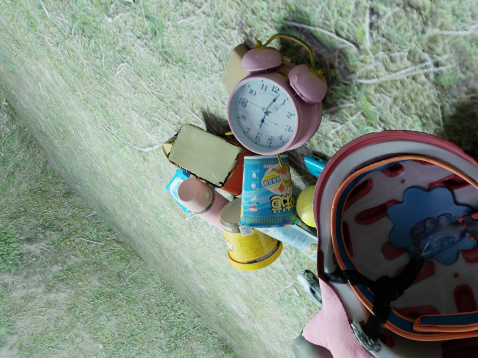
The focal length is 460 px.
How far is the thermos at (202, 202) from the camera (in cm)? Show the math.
Edges: (177, 190), (219, 219)
Actual size across the view ≈ 10.9 cm
Apparent size = √((219 - 177)² + (219 - 190)²) = 51 px
Depth = focal length · actual size / apparent size = 460 · 10.9 / 51 = 98.3 cm
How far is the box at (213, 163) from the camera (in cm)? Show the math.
Edges: (162, 145), (242, 182)
Actual size across the view ≈ 16.0 cm
Apparent size = √((242 - 162)² + (182 - 145)²) = 88 px
Depth = focal length · actual size / apparent size = 460 · 16.0 / 88 = 83.6 cm
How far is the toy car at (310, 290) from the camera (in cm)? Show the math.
Edges: (301, 271), (321, 306)
Actual size across the view ≈ 8.9 cm
Apparent size = √((321 - 301)² + (306 - 271)²) = 40 px
Depth = focal length · actual size / apparent size = 460 · 8.9 / 40 = 102.3 cm
